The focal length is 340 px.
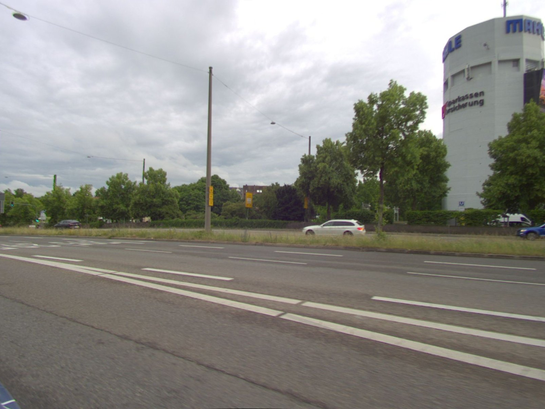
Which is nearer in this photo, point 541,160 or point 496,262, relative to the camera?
point 496,262

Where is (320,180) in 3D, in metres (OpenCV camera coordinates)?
(5.51, -2.71, 39.77)

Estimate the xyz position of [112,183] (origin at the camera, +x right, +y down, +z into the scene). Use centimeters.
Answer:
(-2830, -356, 5846)

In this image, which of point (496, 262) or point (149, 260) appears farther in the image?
point (496, 262)

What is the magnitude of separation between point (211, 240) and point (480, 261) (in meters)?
14.7

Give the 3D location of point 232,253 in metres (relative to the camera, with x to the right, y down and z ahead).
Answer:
(-1.73, 2.03, 14.43)

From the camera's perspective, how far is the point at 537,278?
342 inches

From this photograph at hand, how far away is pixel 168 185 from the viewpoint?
5509 cm

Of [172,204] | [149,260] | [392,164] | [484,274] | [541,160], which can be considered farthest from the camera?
[172,204]

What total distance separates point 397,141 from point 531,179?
80.9 ft

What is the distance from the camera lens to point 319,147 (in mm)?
43544

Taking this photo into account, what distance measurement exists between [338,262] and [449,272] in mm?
3251

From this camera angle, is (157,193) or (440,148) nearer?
(440,148)

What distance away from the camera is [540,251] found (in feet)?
47.6

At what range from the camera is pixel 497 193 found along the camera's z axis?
35.2m

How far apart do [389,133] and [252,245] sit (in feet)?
30.7

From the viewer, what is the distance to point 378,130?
1841 centimetres

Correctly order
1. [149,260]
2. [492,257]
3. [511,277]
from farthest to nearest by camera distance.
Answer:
[492,257] > [149,260] > [511,277]

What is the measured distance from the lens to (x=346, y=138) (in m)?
19.1

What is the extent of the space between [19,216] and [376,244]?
85.8m

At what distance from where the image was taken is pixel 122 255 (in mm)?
13012

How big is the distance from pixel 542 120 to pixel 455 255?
92.1 feet

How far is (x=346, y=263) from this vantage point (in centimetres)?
1128
